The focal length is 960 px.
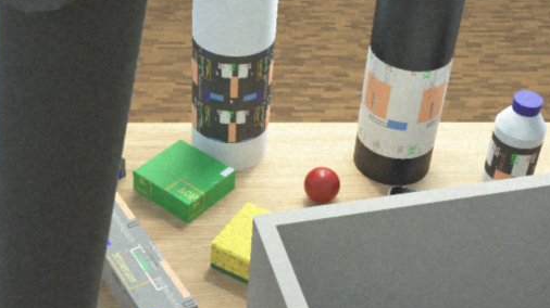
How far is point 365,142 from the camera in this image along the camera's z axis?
1.068 metres

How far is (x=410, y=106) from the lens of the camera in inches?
39.86

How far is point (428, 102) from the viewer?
3.330 ft

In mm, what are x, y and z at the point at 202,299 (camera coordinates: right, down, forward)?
(-70, 142, 933)

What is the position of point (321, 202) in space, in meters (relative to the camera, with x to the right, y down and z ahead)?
(0.050, 0.052, 1.039)

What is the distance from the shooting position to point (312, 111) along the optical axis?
2298 millimetres

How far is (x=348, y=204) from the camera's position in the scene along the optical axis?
725 millimetres

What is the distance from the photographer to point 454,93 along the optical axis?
7.840 ft

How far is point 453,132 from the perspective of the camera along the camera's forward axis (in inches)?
45.87

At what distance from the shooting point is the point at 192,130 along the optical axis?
108.5cm

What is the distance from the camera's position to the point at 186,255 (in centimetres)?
97.8

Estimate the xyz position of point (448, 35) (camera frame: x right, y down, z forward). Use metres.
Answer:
(0.173, -0.119, 0.968)
